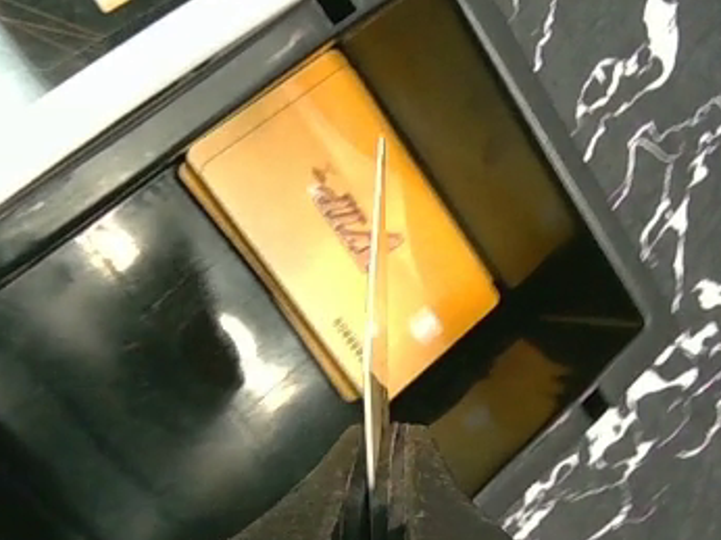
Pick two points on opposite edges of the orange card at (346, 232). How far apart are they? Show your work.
Physical size ~ 5.5 cm
Opposite edges: (277, 282), (424, 177)
Apparent size = sqrt((424 - 277)**2 + (282 - 177)**2) = 181 px
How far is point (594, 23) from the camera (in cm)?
29.0
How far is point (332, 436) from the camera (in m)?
0.254
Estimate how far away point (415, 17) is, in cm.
19.4
